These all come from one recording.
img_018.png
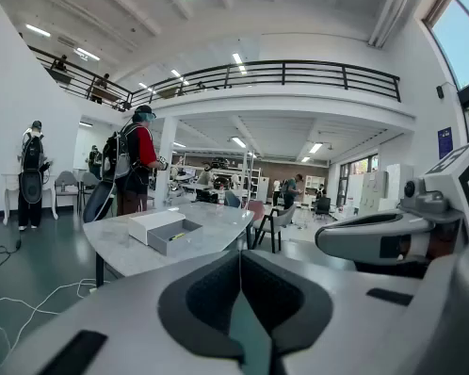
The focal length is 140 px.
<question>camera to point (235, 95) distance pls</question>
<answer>2.44 metres.</answer>
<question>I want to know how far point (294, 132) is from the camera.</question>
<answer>4.02 metres.</answer>
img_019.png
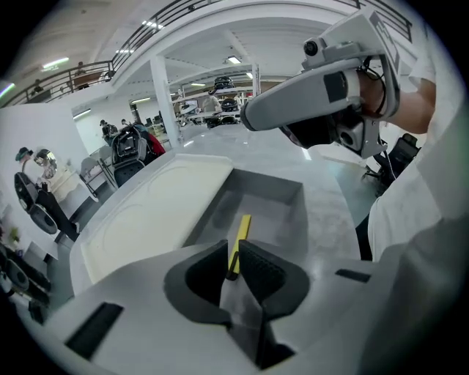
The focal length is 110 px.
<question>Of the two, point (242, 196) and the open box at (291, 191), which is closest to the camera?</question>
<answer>The open box at (291, 191).</answer>
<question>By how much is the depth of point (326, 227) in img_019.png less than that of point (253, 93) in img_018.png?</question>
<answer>2.15 metres.</answer>
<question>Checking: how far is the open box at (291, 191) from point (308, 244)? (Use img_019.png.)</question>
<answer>0.10 metres.</answer>
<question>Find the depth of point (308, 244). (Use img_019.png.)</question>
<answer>0.10 metres.</answer>
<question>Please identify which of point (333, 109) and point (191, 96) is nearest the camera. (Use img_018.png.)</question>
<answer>Point (333, 109).</answer>
